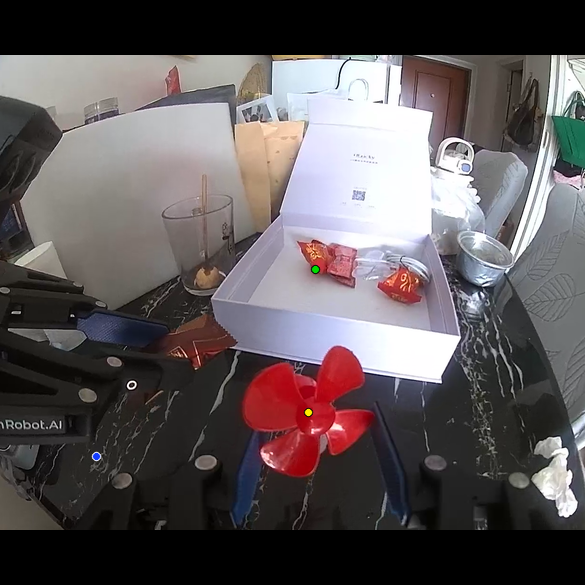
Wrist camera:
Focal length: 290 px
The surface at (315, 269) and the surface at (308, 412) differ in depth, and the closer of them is the surface at (308, 412).
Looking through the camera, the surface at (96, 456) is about 180 mm away.
